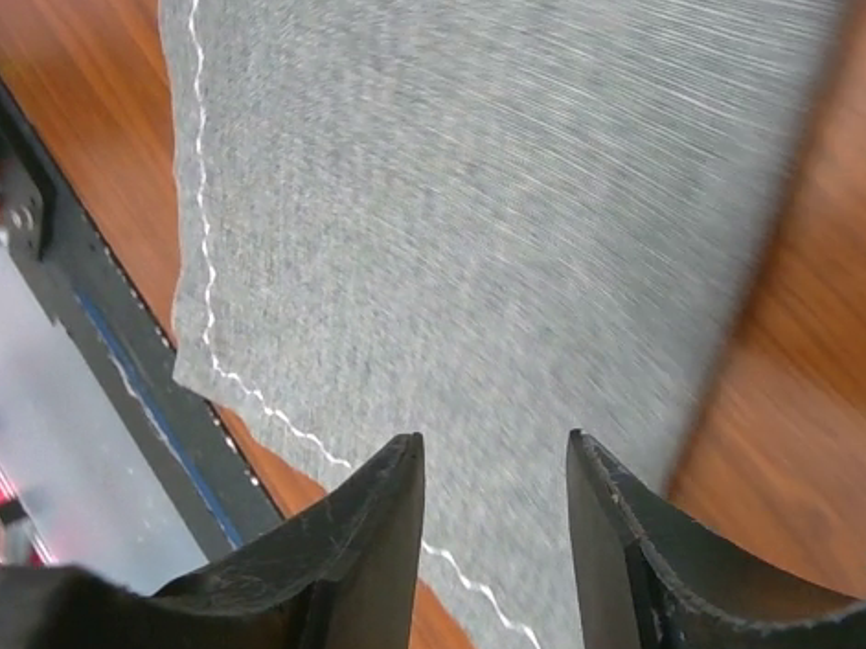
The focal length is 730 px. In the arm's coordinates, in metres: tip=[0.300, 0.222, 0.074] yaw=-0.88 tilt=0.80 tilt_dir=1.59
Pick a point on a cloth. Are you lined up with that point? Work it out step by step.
Cloth: pixel (488, 142)
Spot straight below the gripper: (642, 355)
Offset right in the picture ≈ -0.052 m
Offset up in the picture ≈ 0.051 m
Picture right, in the arm's axes = (cos(yaw), sin(yaw)) = (cos(-0.88), sin(-0.88)) = (0.637, -0.771)
Picture up, in the arm's axes = (-sin(yaw), cos(yaw)) = (0.771, 0.637)
Move = offset right × picture right + offset up × picture up = -0.052 × (0.637, -0.771) + 0.051 × (0.771, 0.637) = (0.006, 0.073) m
Target = tip + move = (0.300, 0.222) + (0.006, 0.073) = (0.306, 0.295) m
Distance to move = √(0.006² + 0.073²) = 0.073 m
Lined up (within 0.02 m)? 0.073 ≥ 0.02, so no
